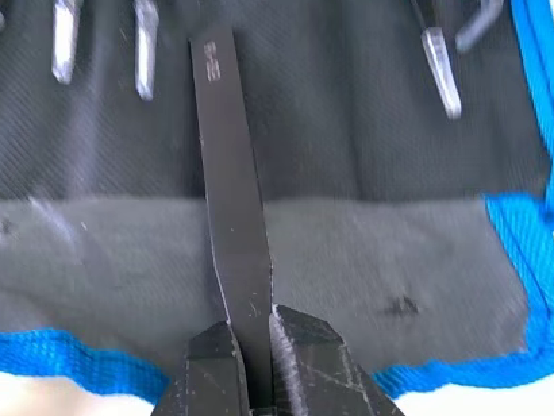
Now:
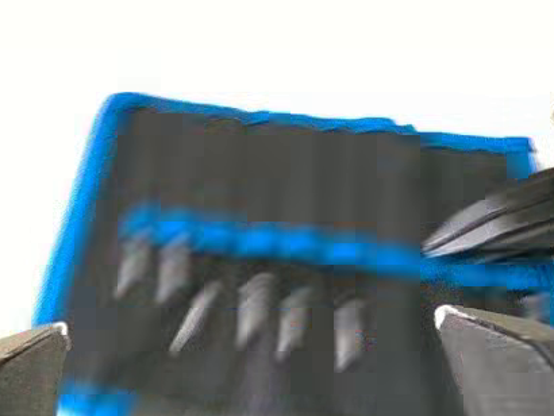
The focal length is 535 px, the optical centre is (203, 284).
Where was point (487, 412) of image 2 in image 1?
on the gripper
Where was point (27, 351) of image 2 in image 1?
on the gripper
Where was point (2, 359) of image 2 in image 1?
on the gripper
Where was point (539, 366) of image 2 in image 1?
on the gripper
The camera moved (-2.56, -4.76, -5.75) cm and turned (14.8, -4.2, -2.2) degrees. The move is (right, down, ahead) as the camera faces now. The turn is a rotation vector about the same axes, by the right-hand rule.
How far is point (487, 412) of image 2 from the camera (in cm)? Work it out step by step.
Match in image 1: it moves with the camera, so can't triangulate
Depth by eye ≈ 8.7 cm
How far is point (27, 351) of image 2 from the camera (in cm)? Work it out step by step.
Match in image 1: it moves with the camera, so can't triangulate
Depth by eye ≈ 8.5 cm
